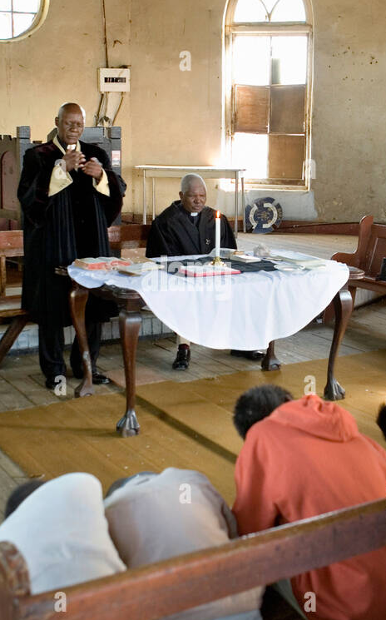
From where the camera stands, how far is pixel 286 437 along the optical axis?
2.70 m

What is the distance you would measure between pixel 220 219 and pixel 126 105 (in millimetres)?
5891

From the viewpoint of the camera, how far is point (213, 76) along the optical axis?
455 inches

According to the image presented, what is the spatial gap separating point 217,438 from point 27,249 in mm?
1947

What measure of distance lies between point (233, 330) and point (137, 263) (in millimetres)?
808

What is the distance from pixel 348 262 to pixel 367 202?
13.4 ft

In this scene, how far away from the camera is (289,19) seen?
37.4 feet

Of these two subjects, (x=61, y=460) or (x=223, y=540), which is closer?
(x=223, y=540)

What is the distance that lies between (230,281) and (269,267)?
0.47 metres

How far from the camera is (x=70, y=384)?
615 centimetres

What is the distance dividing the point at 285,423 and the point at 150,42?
9.65m

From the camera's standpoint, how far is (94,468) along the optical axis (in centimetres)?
461

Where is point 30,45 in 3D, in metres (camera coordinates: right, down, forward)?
(-1.97, -3.20, 11.00)

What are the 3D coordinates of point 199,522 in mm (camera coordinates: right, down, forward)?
(17, 564, 2410)

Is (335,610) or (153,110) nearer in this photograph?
(335,610)

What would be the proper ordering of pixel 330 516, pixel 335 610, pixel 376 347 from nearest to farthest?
pixel 330 516
pixel 335 610
pixel 376 347

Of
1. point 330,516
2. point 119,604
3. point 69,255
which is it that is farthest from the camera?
point 69,255

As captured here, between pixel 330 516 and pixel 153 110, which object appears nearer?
pixel 330 516

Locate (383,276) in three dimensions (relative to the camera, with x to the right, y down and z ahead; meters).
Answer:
(1.53, -0.27, 7.30)

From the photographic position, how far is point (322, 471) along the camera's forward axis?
2657mm

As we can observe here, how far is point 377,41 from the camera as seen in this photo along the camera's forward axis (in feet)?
36.5

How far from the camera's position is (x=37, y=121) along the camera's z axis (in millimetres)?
11231

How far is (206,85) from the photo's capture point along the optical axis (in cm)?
1158
